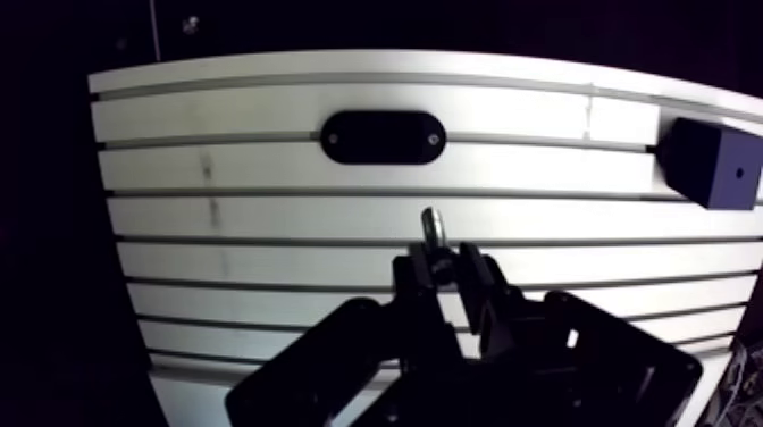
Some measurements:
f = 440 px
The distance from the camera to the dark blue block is twenty-nine centimetres.
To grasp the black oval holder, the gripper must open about four centimetres.
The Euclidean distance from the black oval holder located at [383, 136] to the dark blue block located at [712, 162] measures thirty centimetres.
